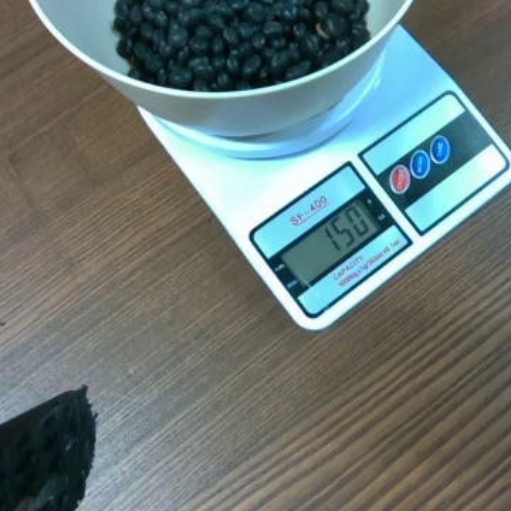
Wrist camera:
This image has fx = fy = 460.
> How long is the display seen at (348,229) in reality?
5.1 centimetres
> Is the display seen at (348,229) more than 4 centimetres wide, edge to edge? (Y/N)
N
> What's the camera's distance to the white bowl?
18.2 centimetres
